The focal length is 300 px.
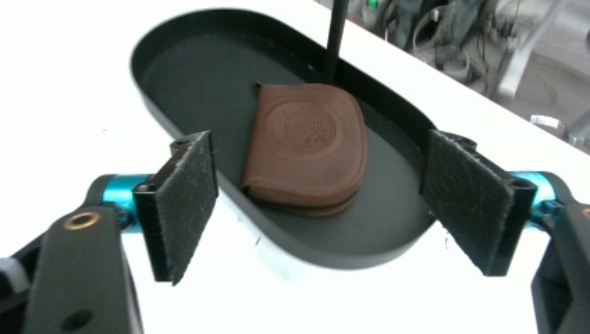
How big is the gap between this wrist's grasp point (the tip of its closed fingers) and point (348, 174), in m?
0.090

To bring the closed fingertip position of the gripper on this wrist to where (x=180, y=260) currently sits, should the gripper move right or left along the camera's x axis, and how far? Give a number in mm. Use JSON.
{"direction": "left", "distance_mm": 40}

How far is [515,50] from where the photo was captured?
1.397 meters

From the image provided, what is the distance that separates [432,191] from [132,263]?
176 mm

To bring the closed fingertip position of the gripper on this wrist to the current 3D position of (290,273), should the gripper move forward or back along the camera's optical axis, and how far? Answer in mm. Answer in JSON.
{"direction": "forward", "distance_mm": 77}

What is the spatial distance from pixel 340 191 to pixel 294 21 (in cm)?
25.0

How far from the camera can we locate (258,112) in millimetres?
232

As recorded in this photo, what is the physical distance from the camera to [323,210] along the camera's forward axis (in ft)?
0.682

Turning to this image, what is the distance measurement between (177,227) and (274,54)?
26.7cm

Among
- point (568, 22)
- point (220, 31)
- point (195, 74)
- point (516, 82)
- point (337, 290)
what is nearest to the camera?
point (337, 290)

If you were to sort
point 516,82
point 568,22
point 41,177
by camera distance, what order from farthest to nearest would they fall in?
point 568,22 → point 516,82 → point 41,177

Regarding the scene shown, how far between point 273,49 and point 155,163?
171 mm

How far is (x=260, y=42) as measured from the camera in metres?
0.323

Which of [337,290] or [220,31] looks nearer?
[337,290]

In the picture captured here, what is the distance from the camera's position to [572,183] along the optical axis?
24.9cm

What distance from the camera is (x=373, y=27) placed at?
1.437 meters

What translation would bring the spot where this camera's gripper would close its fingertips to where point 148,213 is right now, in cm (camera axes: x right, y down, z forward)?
(-4.4, 0.5, -4.0)

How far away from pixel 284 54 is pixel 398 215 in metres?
0.198

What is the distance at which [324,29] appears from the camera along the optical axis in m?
0.350

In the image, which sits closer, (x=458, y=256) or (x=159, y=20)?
(x=458, y=256)

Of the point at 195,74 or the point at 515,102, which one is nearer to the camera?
the point at 195,74

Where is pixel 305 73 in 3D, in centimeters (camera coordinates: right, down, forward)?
(1.1, -9.2, 29.9)

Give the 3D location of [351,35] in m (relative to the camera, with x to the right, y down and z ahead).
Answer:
(0.071, -0.165, 0.380)

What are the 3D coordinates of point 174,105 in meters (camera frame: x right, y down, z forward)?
(-0.105, -0.054, 0.264)

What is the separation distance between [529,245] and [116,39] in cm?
41.3

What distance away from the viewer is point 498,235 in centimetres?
7.5

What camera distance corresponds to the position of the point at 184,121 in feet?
0.833
